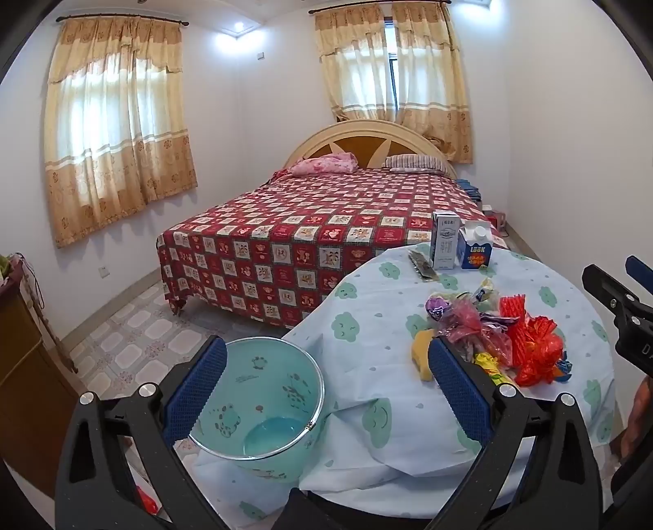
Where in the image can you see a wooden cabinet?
[20, 358]

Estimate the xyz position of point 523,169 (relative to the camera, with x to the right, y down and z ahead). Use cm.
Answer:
(184.7, -92.7, 169.4)

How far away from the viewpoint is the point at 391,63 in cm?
195.9

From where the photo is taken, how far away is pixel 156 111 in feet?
5.098

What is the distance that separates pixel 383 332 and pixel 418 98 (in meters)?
2.647

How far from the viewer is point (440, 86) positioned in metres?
1.877

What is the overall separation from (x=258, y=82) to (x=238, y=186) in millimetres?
1404

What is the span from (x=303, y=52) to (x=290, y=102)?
0.679 m

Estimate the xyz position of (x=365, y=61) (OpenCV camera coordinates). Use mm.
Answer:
(412, -2214, 2001)

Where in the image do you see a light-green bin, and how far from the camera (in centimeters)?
[265,407], 46.3 centimeters

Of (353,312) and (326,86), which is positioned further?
(326,86)

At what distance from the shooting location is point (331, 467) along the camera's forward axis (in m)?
0.227

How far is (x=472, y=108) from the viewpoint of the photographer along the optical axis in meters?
1.875

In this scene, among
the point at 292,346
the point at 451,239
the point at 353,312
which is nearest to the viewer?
the point at 292,346

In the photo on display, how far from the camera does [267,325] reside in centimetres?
135.2

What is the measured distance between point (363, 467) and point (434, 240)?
1.539 feet

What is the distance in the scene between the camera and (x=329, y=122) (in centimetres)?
248.2

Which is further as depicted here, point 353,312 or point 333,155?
point 333,155

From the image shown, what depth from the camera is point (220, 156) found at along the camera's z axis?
250.5 centimetres
